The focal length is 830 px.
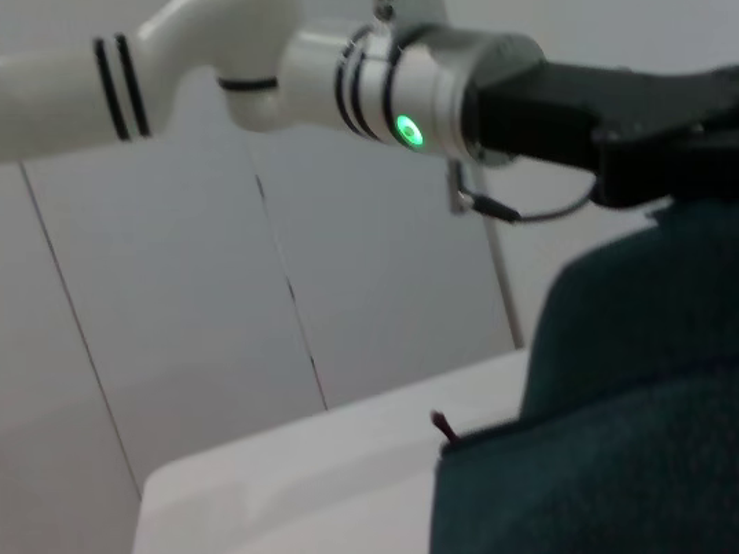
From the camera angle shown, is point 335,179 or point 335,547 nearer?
point 335,547

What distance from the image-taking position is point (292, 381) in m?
1.393

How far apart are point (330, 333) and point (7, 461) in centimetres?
55.8

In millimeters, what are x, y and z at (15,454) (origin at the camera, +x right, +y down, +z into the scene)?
(-570, 286, 1357)

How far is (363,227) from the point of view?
134.0 centimetres

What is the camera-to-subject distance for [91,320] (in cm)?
131.9

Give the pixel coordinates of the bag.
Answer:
[632, 428]

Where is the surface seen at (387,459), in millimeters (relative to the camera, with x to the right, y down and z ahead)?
(14, 143, 654)

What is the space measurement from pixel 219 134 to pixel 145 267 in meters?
0.242

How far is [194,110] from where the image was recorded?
4.100 feet

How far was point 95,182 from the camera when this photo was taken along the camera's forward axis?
1.263 meters

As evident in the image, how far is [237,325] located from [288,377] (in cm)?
12.5

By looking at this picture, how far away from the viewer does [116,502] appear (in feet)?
4.573

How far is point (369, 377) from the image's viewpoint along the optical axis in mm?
1415

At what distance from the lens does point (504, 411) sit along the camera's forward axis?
68.4 cm

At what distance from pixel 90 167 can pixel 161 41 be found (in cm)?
75.1

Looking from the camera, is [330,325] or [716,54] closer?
[716,54]
